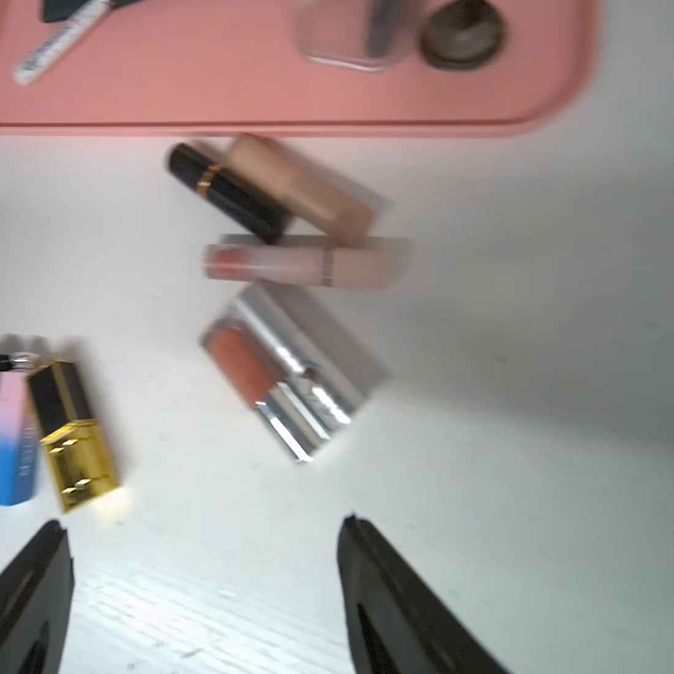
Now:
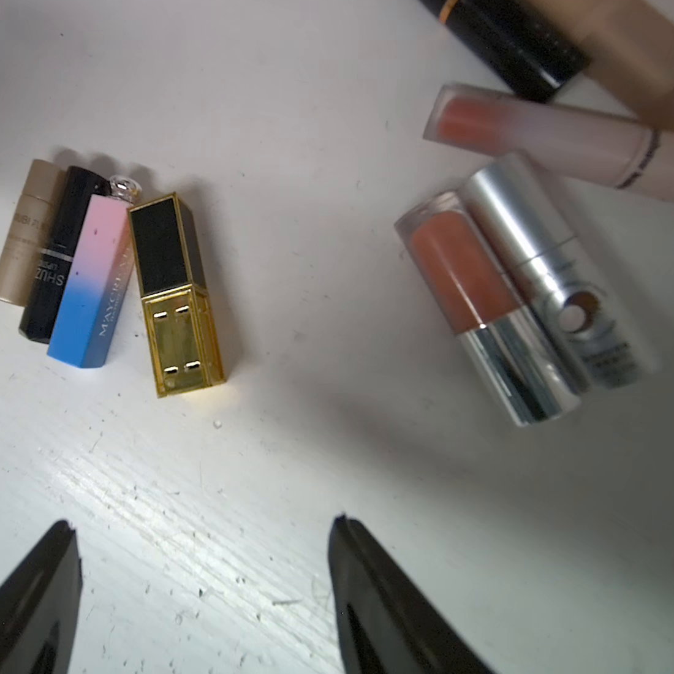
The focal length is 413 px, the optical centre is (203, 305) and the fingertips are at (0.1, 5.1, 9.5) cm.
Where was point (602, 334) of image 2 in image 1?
[325, 393]
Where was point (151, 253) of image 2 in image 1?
[45, 406]
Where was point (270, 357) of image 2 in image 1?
[147, 458]
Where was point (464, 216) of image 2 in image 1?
[236, 329]
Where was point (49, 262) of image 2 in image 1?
out of view
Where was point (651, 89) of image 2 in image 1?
[324, 221]
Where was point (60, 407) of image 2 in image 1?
[5, 541]
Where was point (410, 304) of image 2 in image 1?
[224, 395]
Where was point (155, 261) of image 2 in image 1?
[49, 411]
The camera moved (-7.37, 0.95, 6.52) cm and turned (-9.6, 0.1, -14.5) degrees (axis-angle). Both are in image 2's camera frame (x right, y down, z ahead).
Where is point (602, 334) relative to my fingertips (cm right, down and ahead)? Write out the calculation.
In image 1: (325, 393)
Lens distortion: small
Without the rotation = (325, 393) rotated by (9.6, -0.1, 14.5) degrees = (304, 350)
Parallax in x = 304 - 602 = -298 px
Pixels from centre = 304 - 203 = 101 px
Depth = (focal length · move right - pixels from centre · move ahead) / parallax = (413 · (-7.37) - 101 · 6.52) / (-298) = (-3043.81 - 658.52) / (-298) = -3702.33 / (-298) = 12.4 cm
Right of the camera = (x - centre x) · depth / focal length = (602 - 203) · 12.4 / 413 = 12.0 cm
Down from the camera = (y - centre y) · depth / focal length = (334 - 305) · 12.4 / 413 = 0.9 cm
From the fingertips = (right, down, depth) - fingertips = (12.0, 0.9, 12.4) - (0.1, 5.1, 9.5) = (11.9, -4.2, 2.9) cm
Would the fingertips close on that exact spot? no
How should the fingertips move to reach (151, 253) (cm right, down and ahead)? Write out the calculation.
In image 1: (45, 406)
Lens distortion: small
Without the rotation = (45, 406) rotated by (9.6, -0.1, 14.5) degrees = (36, 294)
Parallax in x = 36 - 151 = -115 px
Pixels from centre = 36 - 203 = -167 px
Depth = (focal length · move right - pixels from centre · move ahead) / parallax = (413 · (-7.37) - (-167) · 6.52) / (-115) = (-3043.81 - (-1088.84)) / (-115) = -1954.97 / (-115) = 17.0 cm
Right of the camera = (x - centre x) · depth / focal length = (151 - 203) · 17.0 / 413 = -2.1 cm
Down from the camera = (y - centre y) · depth / focal length = (253 - 305) · 17.0 / 413 = -2.1 cm
From the fingertips = (right, down, depth) - fingertips = (-2.1, -2.1, 17.0) - (0.1, 5.1, 9.5) = (-2.2, -7.2, 7.5) cm
Would the fingertips close on that exact spot? no
